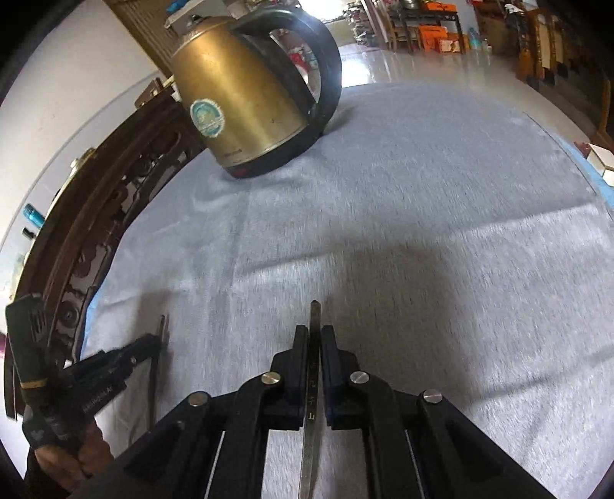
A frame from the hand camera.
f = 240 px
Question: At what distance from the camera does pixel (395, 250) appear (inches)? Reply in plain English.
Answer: Pixel (395, 250) has a depth from the camera of 6.0 in.

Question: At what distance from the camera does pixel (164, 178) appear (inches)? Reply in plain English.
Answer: Pixel (164, 178) has a depth from the camera of 21.5 in.

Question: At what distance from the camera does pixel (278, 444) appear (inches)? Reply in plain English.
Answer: Pixel (278, 444) has a depth from the camera of 4.6 in.

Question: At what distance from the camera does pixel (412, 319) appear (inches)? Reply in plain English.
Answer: Pixel (412, 319) has a depth from the camera of 5.0 in.

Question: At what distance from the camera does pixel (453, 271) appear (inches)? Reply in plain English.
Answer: Pixel (453, 271) has a depth from the camera of 5.1 in.

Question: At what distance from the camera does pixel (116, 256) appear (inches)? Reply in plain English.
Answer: Pixel (116, 256) has a depth from the camera of 14.8 in.

